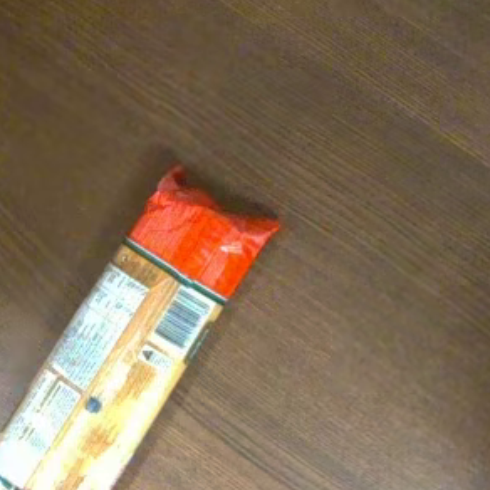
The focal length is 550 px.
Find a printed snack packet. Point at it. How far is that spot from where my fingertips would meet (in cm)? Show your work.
Where the fingertips would meet: pixel (221, 459), depth ≈ 9.5 cm
Printed snack packet: pixel (47, 474), depth ≈ 35.8 cm
Ahead = object depth - fingertip depth = 35.8 - 9.5 = 26.3 cm
Right of the fingertips ≈ -11.7 cm
Down from the fingertips ≈ 10.3 cm
Distance = √(ahead² + right² + down²) = √(26.3² + (-11.7)² + 10.3²) = 30.6 cm
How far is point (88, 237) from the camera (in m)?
0.405
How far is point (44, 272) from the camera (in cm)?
40.4
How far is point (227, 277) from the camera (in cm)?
36.9
